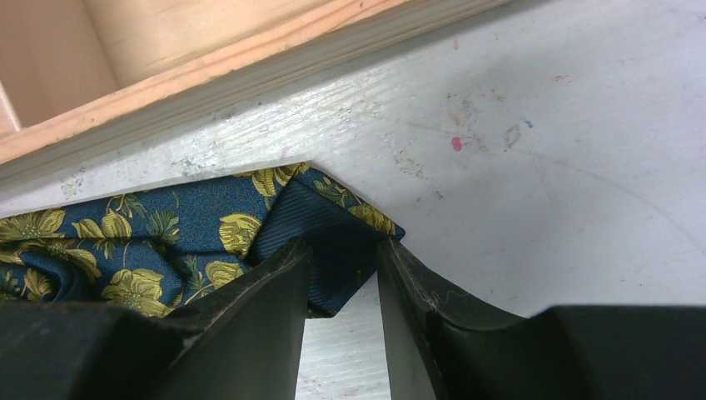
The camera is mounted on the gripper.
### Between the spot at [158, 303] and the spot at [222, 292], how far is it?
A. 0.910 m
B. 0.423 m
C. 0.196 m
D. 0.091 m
D. 0.091 m

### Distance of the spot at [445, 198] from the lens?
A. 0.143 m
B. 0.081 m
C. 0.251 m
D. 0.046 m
A. 0.143 m

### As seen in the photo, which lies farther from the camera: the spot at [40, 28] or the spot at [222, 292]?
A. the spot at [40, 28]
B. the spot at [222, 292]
A. the spot at [40, 28]

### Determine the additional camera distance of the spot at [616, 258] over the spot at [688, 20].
0.021 m

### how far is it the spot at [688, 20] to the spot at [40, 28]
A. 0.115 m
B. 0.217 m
B. 0.217 m

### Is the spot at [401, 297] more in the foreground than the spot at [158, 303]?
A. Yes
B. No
A. Yes

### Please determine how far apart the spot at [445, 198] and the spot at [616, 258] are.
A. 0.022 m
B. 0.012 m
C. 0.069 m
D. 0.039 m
C. 0.069 m

